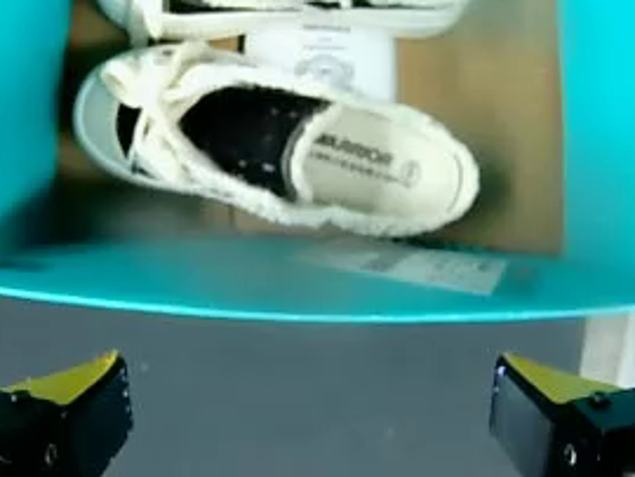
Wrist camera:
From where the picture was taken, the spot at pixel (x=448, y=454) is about 372 mm away.
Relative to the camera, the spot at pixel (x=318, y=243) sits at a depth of 329 mm.
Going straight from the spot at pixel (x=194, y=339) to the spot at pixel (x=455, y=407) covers 208 mm.
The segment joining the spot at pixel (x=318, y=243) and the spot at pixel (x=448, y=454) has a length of 210 mm.
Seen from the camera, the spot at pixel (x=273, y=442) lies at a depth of 368 mm.
